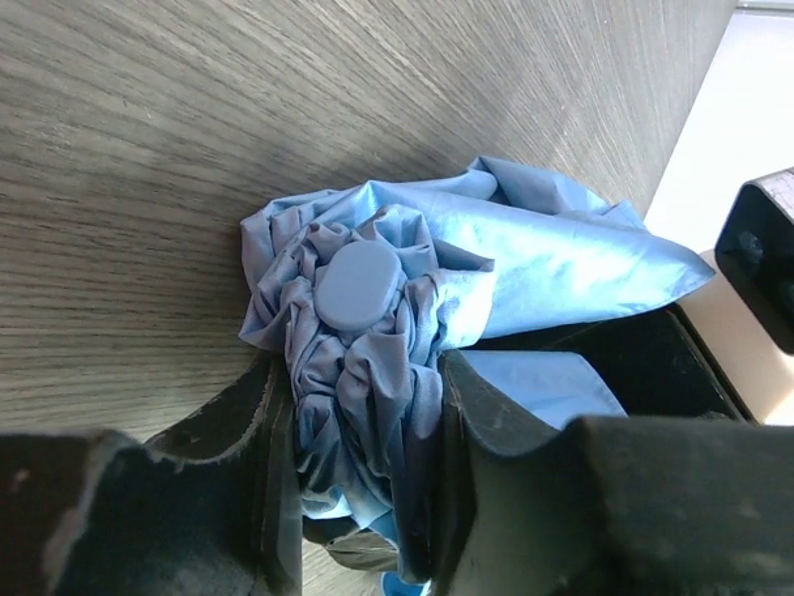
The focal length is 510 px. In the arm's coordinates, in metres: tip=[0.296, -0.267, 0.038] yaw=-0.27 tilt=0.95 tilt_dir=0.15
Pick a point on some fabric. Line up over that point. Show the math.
Fabric: at (508, 248)
Where the gripper would land: (297, 314)
Gap right in the picture ≈ 0.049 m
Gap up in the picture ≈ 0.019 m
Picture right, in the arm's axes = (cos(yaw), sin(yaw)) = (cos(-0.27), sin(-0.27)) = (0.964, -0.267)
Picture up, in the arm's axes = (-sin(yaw), cos(yaw)) = (0.267, 0.964)
Move = gap right · picture right + gap up · picture up = 0.049 · (0.964, -0.267) + 0.019 · (0.267, 0.964) = (0.052, 0.005) m
Goal = tip + move = (0.296, -0.267) + (0.052, 0.005) = (0.348, -0.262) m
Length of the move = √(0.052² + 0.005²) = 0.052 m
Lined up before the move (within 0.02 m)? 0.052 ≥ 0.02, so no
